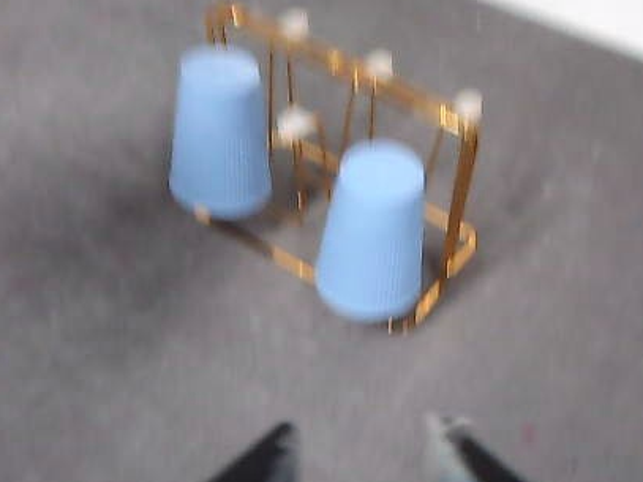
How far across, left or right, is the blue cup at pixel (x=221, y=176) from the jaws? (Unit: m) 0.114m to the left.
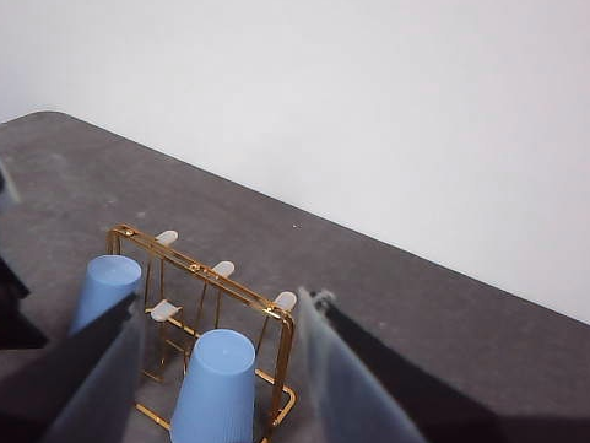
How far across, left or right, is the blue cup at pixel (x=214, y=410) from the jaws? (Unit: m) 0.016m to the left.
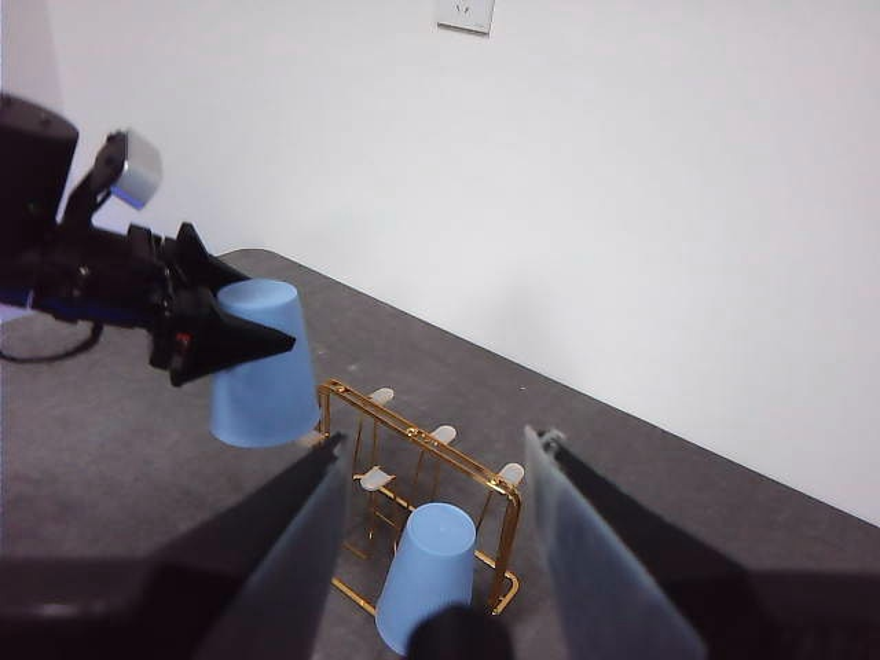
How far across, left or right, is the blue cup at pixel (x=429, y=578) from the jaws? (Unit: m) 0.016m to the left.
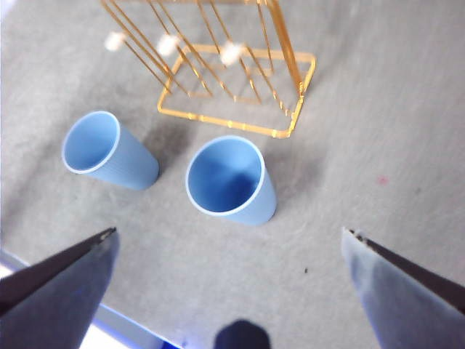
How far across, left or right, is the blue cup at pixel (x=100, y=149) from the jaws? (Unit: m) 0.187m to the left.
